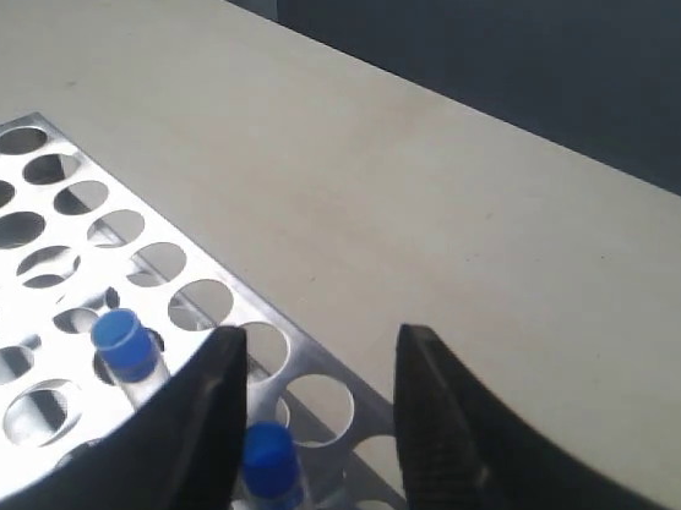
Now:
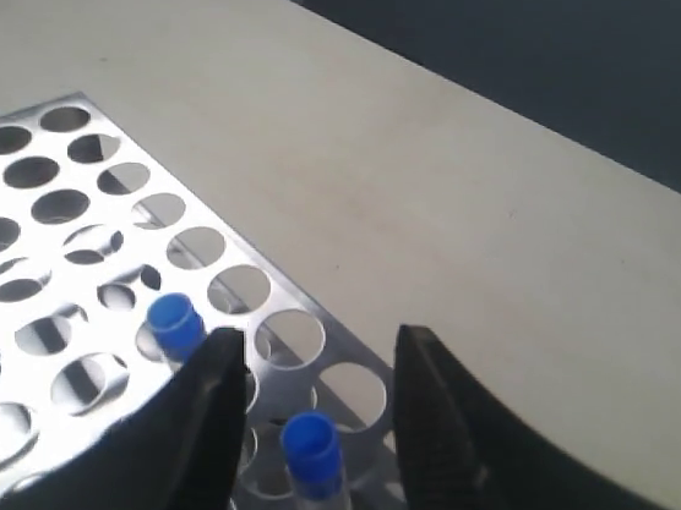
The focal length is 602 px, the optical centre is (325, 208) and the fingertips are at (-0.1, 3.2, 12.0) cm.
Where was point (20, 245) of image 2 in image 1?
out of view
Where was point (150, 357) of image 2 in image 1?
[105, 380]
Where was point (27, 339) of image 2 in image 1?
out of view
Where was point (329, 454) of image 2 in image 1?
[289, 467]
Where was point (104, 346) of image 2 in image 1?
[57, 372]
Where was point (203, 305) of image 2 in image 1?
[163, 322]
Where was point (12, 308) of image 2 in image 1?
out of view
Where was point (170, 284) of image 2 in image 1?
[128, 302]
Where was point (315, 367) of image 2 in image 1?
[281, 379]
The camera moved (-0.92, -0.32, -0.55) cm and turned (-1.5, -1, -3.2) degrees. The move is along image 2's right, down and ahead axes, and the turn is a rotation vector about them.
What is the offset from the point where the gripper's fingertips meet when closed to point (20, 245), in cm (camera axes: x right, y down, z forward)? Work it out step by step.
Same point in image 1: out of view, so can't triangulate
Depth by eye ~ 21.3 cm
Right of the camera = (x - centre x) * depth / focal length = (20 - 325) * 21.3 / 602 = -10.8 cm
Down from the camera = (y - centre y) * depth / focal length = (245 - 208) * 21.3 / 602 = 1.3 cm
From the fingertips = (right, down, depth) - fingertips = (-10.8, 1.3, 21.3) - (-0.1, 3.2, 12.0) = (-10.7, -1.9, 9.3) cm
If I closed now, would that point be between the fingertips? no
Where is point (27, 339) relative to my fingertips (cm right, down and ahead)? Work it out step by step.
Same point in image 1: out of view, so can't triangulate
Depth by eye ~ 18.7 cm
Right of the camera ~ -9.1 cm
Down from the camera ~ 4.0 cm
From the fingertips = (right, down, depth) - fingertips = (-9.1, 4.0, 18.7) - (-0.1, 3.2, 12.0) = (-9.0, 0.8, 6.7) cm
If I closed now, would that point be between the fingertips? no
